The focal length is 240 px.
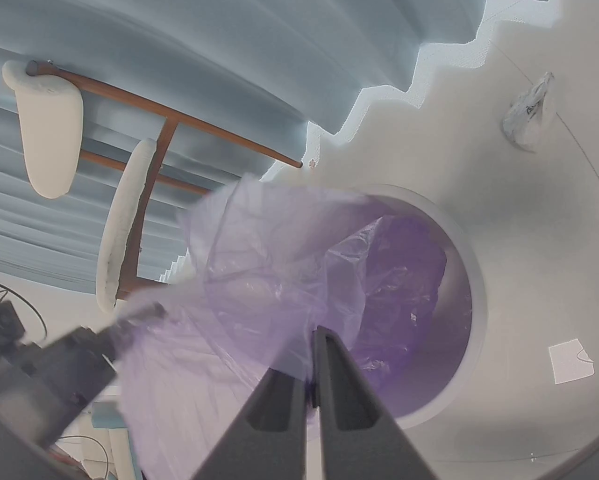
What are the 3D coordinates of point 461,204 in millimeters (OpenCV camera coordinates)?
(276, -55, 355)

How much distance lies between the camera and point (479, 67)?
1.075ft

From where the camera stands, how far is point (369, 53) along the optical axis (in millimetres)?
364

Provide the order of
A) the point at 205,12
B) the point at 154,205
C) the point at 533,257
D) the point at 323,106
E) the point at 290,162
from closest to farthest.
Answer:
1. the point at 533,257
2. the point at 205,12
3. the point at 323,106
4. the point at 290,162
5. the point at 154,205

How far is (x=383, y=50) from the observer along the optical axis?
348mm

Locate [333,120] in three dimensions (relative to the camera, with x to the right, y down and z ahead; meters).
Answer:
(0.084, -0.299, 0.558)

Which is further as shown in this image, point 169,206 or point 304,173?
point 169,206

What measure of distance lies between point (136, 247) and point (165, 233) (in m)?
0.759

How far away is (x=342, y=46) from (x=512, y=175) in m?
0.399

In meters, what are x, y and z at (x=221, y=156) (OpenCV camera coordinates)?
(-0.250, -0.259, 0.714)

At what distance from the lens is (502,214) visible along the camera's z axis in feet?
0.987

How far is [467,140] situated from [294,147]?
45.7cm

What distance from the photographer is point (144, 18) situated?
0.261m

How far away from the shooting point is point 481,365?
28.8cm

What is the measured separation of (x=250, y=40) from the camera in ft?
1.206

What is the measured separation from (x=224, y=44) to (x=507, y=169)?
1.796ft

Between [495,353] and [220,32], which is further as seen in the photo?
[220,32]

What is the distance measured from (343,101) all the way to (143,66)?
0.478 m

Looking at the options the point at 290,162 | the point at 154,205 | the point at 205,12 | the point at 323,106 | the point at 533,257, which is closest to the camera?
the point at 533,257

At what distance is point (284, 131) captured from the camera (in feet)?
2.091

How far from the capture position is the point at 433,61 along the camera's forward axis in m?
0.408

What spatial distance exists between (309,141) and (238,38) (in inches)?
15.16

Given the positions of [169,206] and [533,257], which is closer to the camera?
[533,257]
